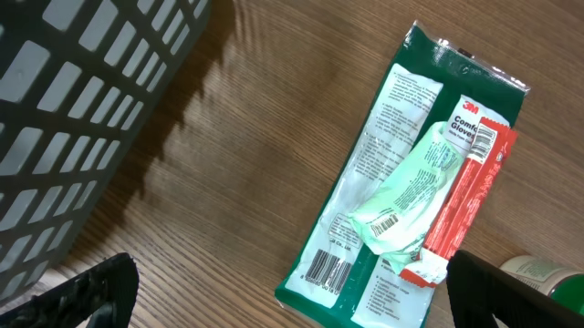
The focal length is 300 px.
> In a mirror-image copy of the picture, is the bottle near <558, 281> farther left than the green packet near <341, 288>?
yes
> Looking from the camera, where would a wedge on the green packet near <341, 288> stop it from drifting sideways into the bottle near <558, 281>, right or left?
right
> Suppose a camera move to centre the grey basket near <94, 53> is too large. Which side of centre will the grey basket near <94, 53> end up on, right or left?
right
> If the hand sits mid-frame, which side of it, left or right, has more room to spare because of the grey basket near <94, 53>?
right
